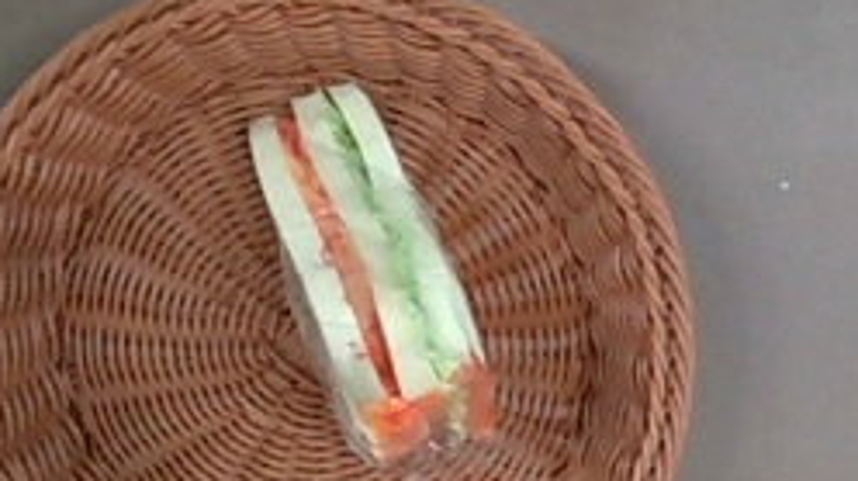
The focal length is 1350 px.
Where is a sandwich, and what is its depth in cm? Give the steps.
Pixel: (375, 285)
Edge pixels: (295, 304), (440, 249)
Size in pixels = √((440 − 295)² + (304 − 249)²) = 155 px
Actual size ≈ 5.4 cm
Depth = focal length × actual size ÷ size in pixels = 1350 × 5.4 ÷ 155 = 47.0 cm
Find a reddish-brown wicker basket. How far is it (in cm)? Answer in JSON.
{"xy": [160, 475], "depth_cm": 56.2}
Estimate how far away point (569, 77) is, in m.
0.498
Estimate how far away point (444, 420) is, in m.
0.476
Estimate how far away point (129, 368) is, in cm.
55.4
